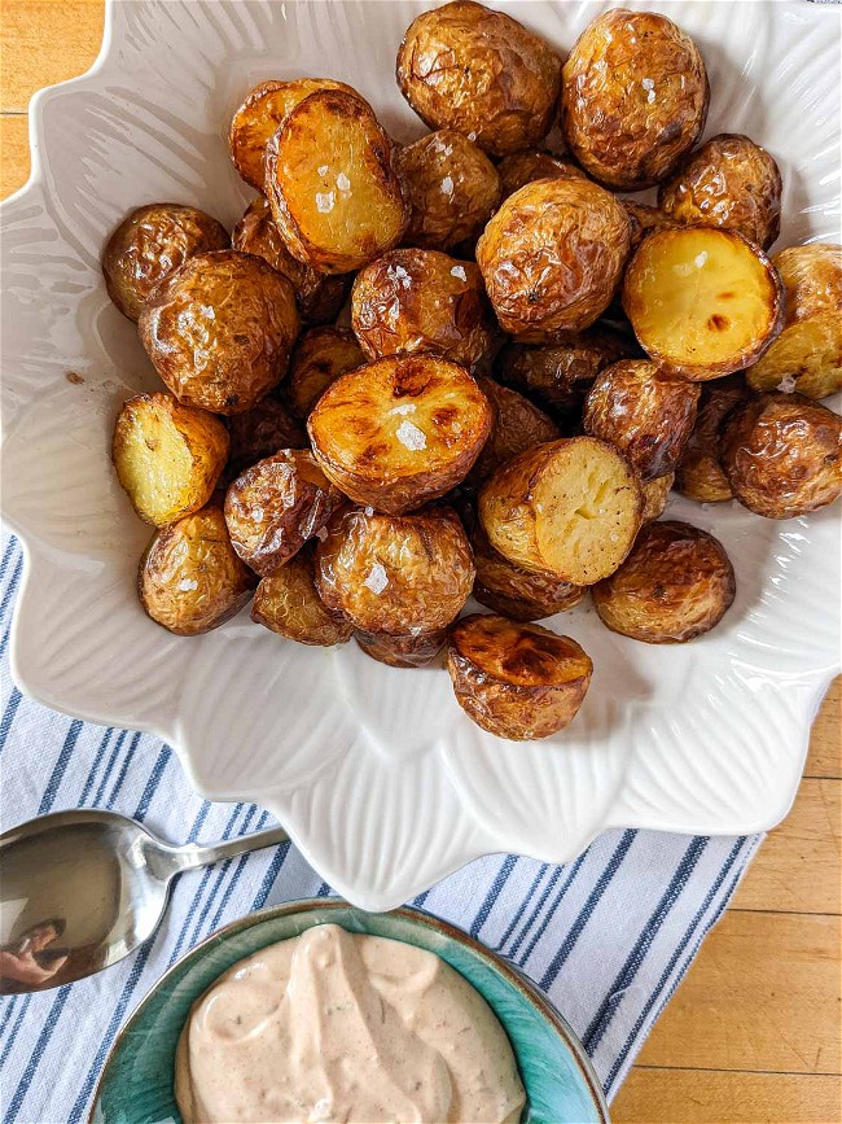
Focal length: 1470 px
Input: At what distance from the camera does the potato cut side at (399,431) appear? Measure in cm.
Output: Approximately 33 centimetres
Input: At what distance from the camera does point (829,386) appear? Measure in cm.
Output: Approximately 37 centimetres
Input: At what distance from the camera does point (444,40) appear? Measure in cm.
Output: Approximately 35 centimetres
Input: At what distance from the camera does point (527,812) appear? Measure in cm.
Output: Approximately 38 centimetres
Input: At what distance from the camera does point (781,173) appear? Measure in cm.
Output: Approximately 38 centimetres
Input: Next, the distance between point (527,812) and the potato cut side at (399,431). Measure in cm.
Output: Approximately 11 centimetres
